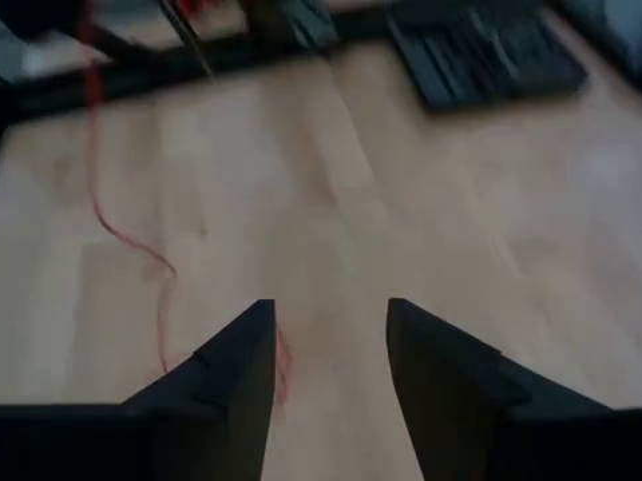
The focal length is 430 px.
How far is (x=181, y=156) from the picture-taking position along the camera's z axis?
47.5 cm

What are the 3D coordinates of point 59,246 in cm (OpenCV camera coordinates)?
(-26.2, 0.6, 41.6)

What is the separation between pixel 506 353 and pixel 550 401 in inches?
11.95

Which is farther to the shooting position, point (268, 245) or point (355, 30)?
point (355, 30)

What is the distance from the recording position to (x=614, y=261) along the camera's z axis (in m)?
0.376

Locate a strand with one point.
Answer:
(133, 242)

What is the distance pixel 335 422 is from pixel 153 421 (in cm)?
30.5

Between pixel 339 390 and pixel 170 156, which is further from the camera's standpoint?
pixel 170 156

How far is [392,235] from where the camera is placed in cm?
40.2

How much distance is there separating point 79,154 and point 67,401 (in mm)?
291

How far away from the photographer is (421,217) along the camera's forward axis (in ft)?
1.350

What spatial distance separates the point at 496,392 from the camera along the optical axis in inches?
2.50

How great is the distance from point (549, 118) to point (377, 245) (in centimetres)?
24.2

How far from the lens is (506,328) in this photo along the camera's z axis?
34.8 centimetres

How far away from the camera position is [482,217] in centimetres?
40.8

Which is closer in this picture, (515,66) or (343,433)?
(343,433)

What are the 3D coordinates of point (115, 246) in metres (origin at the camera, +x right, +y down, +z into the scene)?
(-0.201, 0.006, 0.412)

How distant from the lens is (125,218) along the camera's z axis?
431 millimetres
